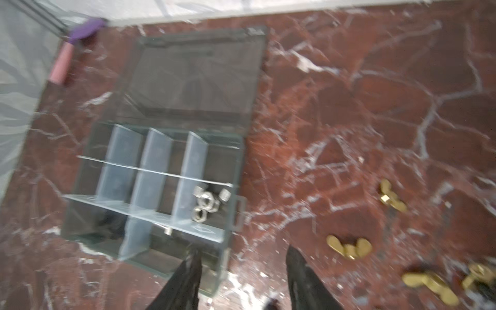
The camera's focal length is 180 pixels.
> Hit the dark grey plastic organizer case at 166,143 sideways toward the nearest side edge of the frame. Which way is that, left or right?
Left.
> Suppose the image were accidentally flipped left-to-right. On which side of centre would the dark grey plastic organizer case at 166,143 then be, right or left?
Right.
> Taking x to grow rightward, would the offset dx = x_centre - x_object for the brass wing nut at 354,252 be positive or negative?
Negative.
